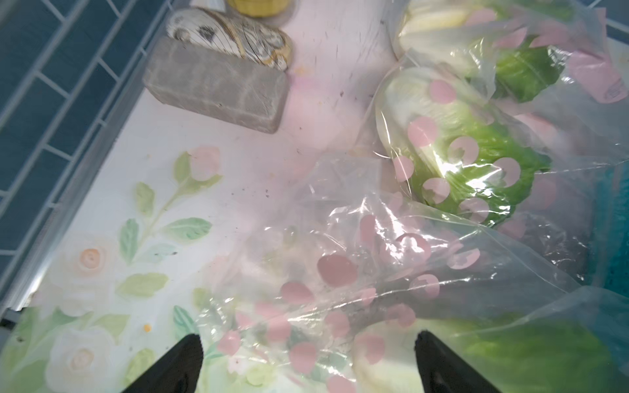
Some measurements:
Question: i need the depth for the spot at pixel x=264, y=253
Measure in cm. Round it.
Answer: 27cm or so.

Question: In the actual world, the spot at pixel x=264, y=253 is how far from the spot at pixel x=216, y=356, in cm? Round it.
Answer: They're about 11cm apart.

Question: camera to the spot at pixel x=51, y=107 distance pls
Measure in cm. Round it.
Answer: 28cm or so.

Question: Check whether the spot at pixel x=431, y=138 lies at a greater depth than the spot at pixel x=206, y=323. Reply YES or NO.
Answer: NO.

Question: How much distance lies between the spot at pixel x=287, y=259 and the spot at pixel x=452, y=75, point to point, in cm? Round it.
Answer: approx 26cm

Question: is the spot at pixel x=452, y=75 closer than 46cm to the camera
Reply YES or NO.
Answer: YES.

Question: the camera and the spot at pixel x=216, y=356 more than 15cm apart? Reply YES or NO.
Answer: YES.

